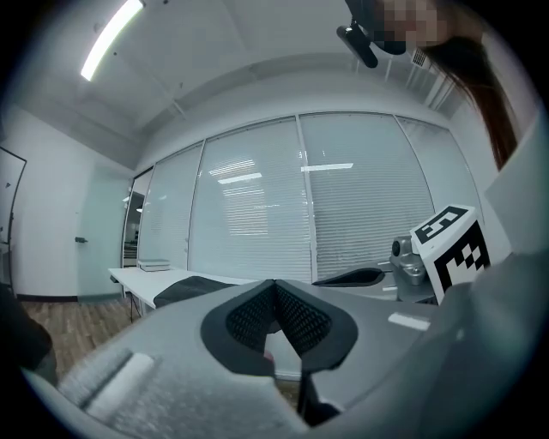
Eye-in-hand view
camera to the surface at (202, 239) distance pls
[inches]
42.6
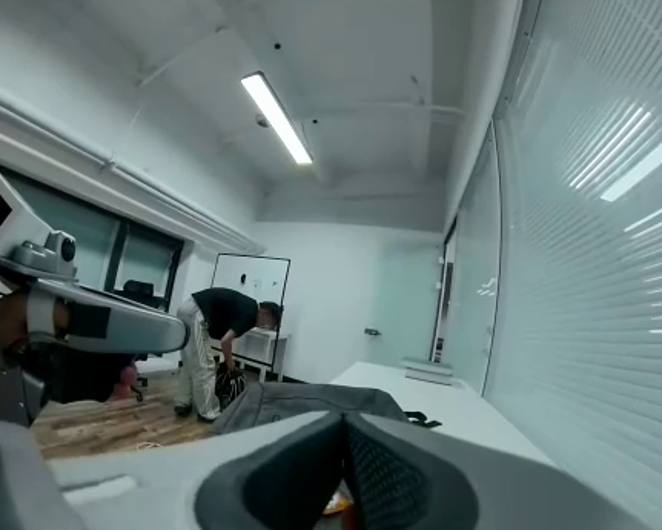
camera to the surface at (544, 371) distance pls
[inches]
17.1
